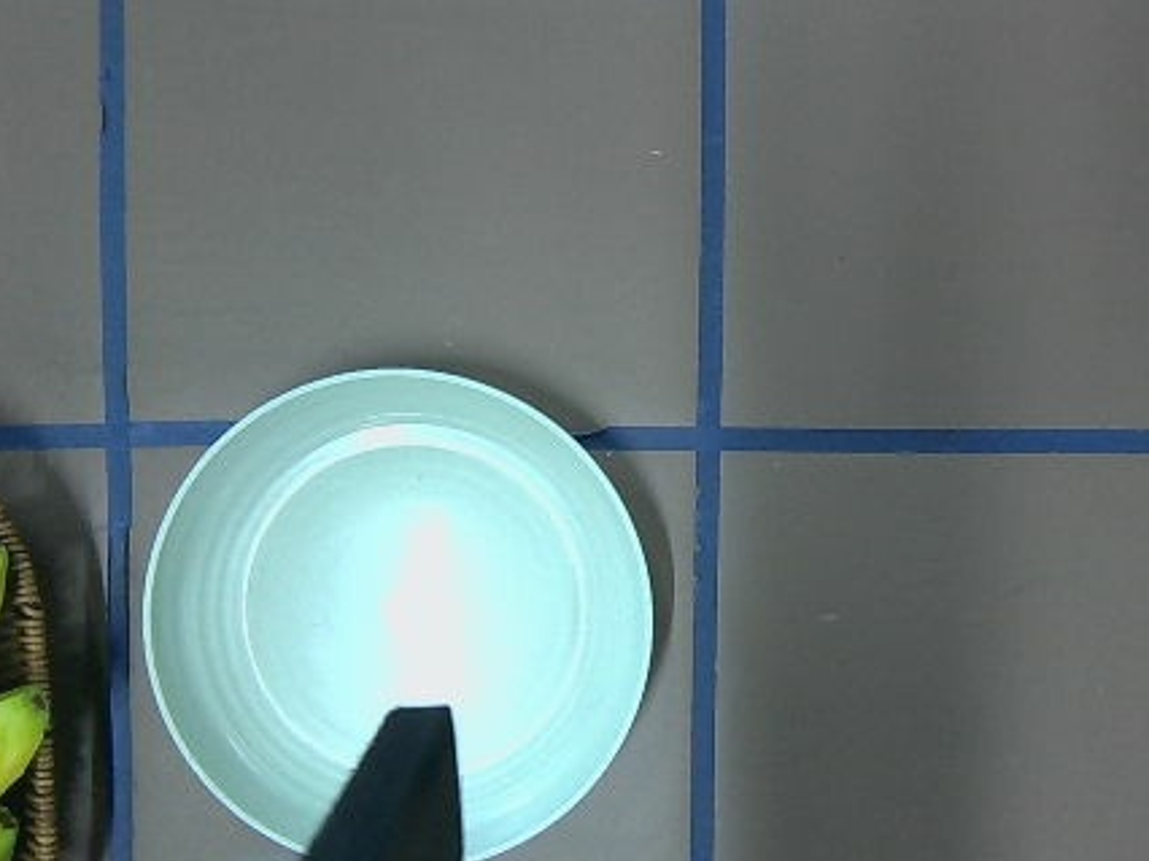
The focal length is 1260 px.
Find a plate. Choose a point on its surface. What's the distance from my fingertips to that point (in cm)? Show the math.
Where the fingertips would meet: at (835, 730), depth ≈ 15.9 cm
Plate: at (395, 538), depth ≈ 50.8 cm
Ahead = object depth − fingertip depth = 50.8 − 15.9 = 34.9 cm
Right of the fingertips ≈ -15.2 cm
Down from the fingertips ≈ 0.7 cm
Total distance = √(ahead² + right² + down²) = √(34.9² + (-15.2)² + 0.7²) = 38.1 cm
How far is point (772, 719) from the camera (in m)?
0.521
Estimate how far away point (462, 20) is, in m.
0.503
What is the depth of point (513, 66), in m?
0.504
